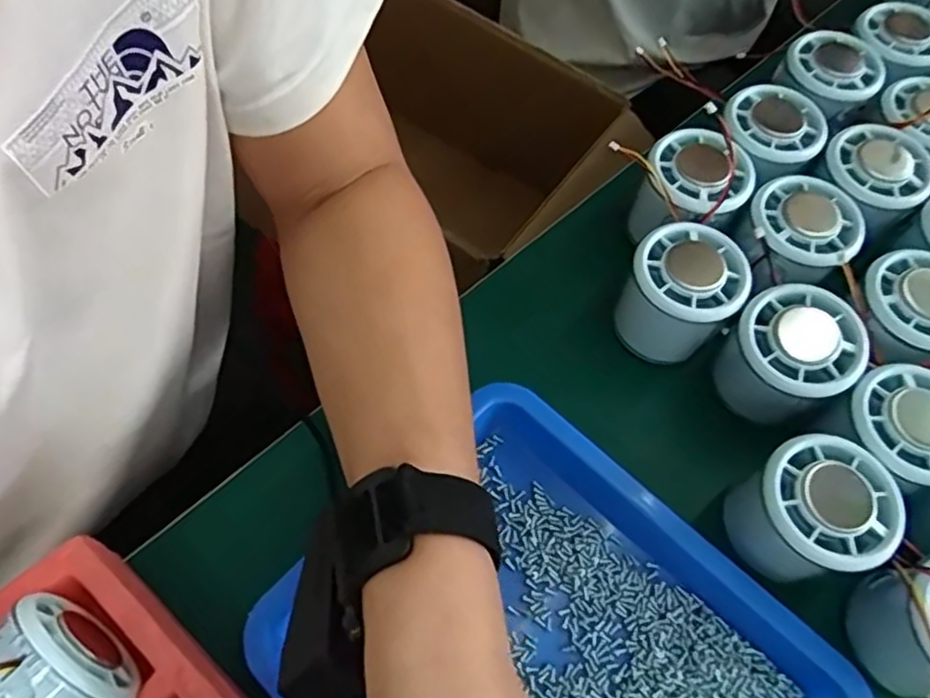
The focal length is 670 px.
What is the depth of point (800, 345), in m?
0.308
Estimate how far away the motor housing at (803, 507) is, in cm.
30.2
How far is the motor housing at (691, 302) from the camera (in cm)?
35.6
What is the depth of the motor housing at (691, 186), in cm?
38.6
